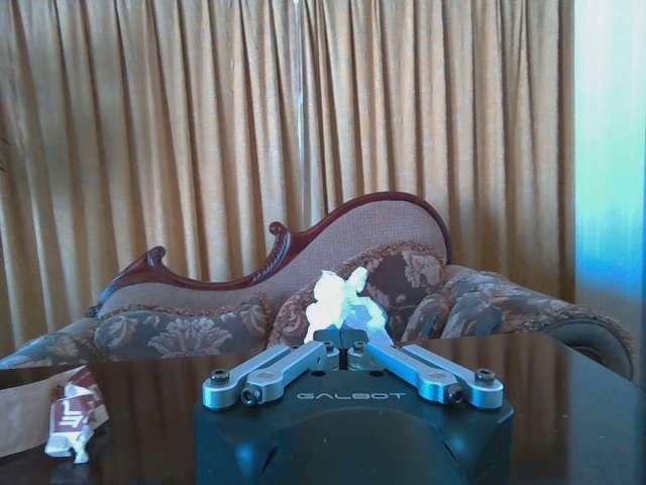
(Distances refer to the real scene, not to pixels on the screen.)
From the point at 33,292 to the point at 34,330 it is 0.8 ft.
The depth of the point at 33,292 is 7.6 ft.
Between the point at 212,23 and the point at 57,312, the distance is 6.3 ft.
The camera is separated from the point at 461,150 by 7.8 ft.
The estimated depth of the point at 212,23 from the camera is 7.3 ft.
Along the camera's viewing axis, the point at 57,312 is 7.6 ft out.
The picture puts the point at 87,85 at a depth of 7.3 ft.
